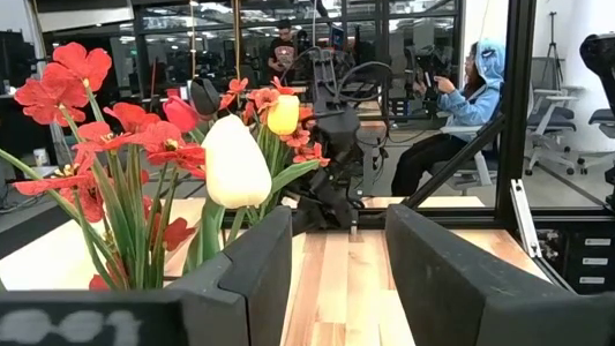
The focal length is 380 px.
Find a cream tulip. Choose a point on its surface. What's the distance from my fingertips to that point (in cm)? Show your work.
Where the fingertips would meet: at (342, 222), depth ≈ 11.0 cm
Cream tulip: at (238, 172), depth ≈ 20.4 cm
Forward = object depth - fingertip depth = 20.4 - 11.0 = 9.4 cm
Right of the fingertips ≈ -4.8 cm
Down from the fingertips ≈ -1.1 cm
Distance = √(forward² + right² + down²) = √(9.4² + (-4.8)² + (-1.1)²) = 10.6 cm
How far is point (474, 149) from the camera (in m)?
0.733
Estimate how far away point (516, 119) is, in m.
0.704
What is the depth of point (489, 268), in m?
0.068
